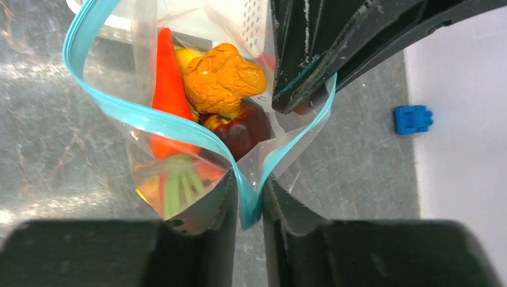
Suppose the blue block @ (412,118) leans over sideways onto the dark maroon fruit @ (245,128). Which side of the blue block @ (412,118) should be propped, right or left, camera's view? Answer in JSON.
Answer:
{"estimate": "left"}
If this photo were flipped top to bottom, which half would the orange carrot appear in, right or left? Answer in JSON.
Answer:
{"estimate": "left"}
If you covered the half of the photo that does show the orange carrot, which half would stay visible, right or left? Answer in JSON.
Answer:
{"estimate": "right"}
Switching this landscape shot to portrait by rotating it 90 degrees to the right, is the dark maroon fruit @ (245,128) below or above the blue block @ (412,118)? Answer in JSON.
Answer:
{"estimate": "above"}
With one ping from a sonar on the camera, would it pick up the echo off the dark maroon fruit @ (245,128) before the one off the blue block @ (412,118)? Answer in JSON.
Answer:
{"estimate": "yes"}
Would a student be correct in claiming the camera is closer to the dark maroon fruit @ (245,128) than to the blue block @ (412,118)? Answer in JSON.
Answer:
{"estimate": "yes"}
